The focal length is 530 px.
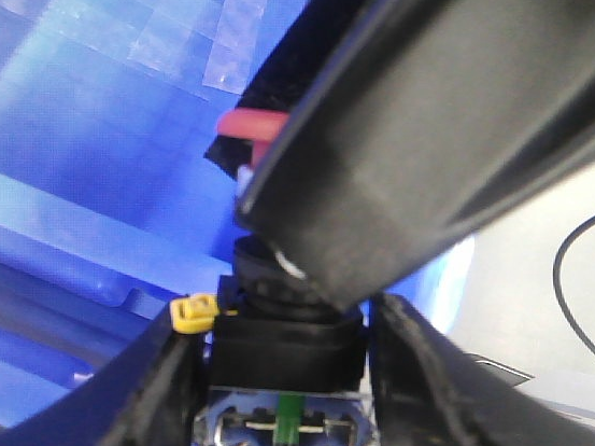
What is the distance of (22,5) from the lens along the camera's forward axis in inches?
14.19

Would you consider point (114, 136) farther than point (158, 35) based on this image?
No

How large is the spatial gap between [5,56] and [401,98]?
1.200ft

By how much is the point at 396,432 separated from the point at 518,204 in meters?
0.05

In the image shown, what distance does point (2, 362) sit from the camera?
15.3cm

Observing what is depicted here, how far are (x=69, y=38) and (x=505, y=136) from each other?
1.208 ft

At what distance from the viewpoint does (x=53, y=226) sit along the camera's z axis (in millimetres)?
165

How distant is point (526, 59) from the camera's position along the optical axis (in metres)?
0.06

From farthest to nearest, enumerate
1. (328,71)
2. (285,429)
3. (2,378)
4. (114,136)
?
1. (114,136)
2. (2,378)
3. (285,429)
4. (328,71)

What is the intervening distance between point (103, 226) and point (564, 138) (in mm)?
141

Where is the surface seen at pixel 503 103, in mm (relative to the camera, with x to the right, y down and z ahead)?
(24, -14, 62)

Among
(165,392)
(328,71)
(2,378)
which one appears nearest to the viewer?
(328,71)

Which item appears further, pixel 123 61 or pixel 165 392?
pixel 123 61

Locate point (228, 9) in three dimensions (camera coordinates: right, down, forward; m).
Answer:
(-0.052, -0.161, 0.396)

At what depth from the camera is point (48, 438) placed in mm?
62

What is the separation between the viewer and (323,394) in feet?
0.35

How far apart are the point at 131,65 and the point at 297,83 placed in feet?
0.88

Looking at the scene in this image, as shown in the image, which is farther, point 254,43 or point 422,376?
point 254,43

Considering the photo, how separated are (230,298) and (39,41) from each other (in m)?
0.33

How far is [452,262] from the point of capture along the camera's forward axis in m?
0.19

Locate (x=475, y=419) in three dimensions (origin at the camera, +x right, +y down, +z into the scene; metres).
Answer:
(0.023, 0.026, 0.071)

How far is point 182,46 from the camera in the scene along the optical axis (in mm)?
378

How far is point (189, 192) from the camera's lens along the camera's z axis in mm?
347
